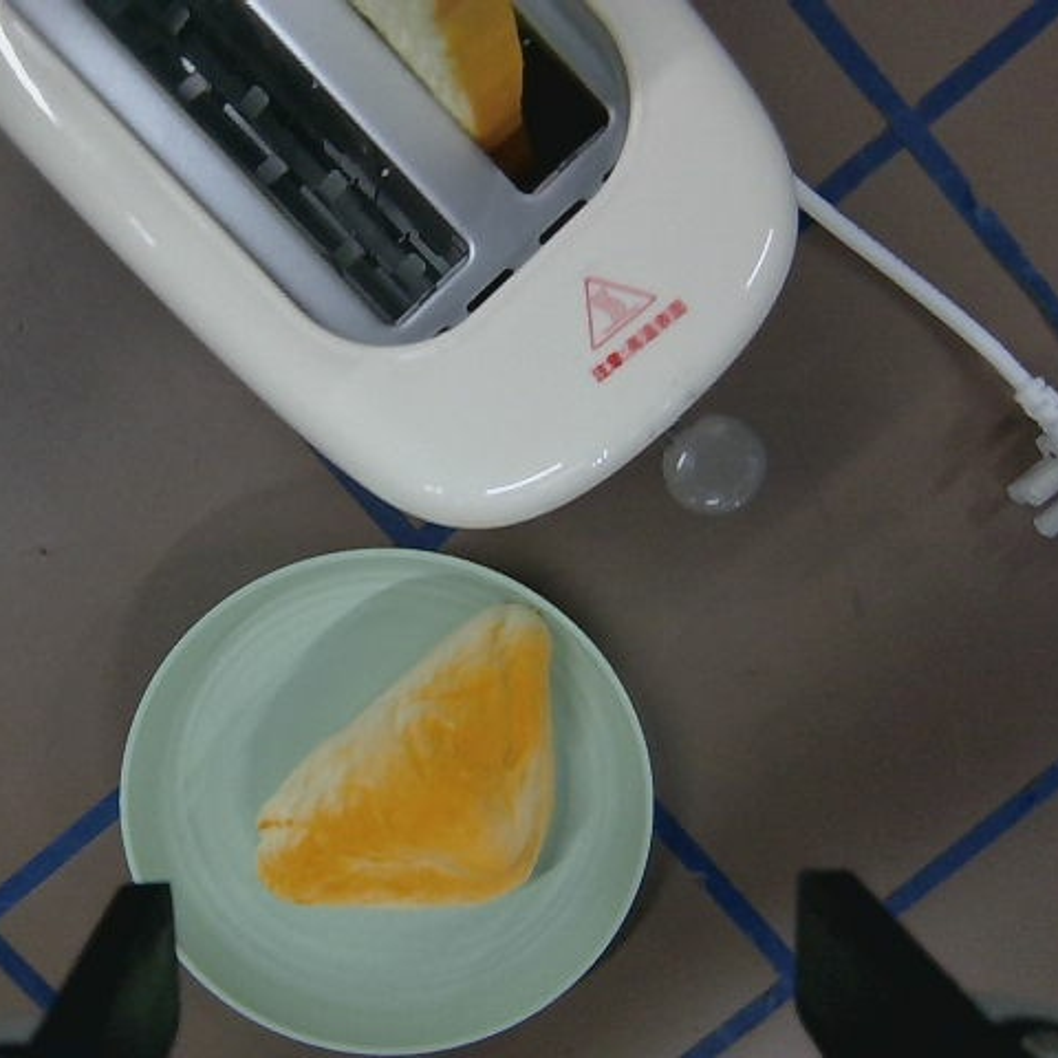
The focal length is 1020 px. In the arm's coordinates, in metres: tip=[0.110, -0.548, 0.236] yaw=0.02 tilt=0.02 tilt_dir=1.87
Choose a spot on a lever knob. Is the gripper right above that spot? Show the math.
Lever knob: at (717, 466)
Spot straight below the gripper: (442, 648)
Gap right in the picture: about 0.105 m
Gap up in the picture: about 0.063 m
Picture right, in the arm's axes = (cos(yaw), sin(yaw)) = (cos(0.02), sin(0.02)) = (1.000, 0.020)
Picture up, in the arm's axes = (-sin(yaw), cos(yaw)) = (-0.020, 1.000)
Move = gap right * picture right + gap up * picture up = 0.105 * (1.000, 0.020) + 0.063 * (-0.020, 1.000) = (0.104, 0.065) m
Goal = tip + move = (0.110, -0.548) + (0.104, 0.065) = (0.214, -0.483) m
Distance to move = sqrt(0.104^2 + 0.065^2) = 0.123 m
Lined up (within 0.02 m)? 0.123 >= 0.02, so no
